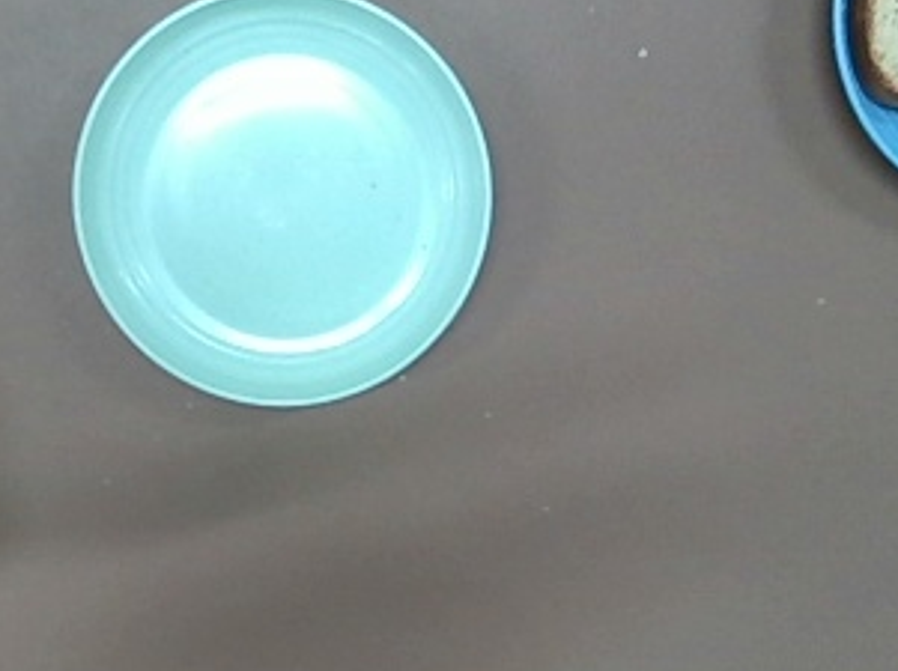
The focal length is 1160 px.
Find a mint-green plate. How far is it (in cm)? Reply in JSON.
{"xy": [281, 183], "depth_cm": 56.5}
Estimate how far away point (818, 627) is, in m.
0.616
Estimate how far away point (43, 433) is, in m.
0.594
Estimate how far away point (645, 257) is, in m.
0.578
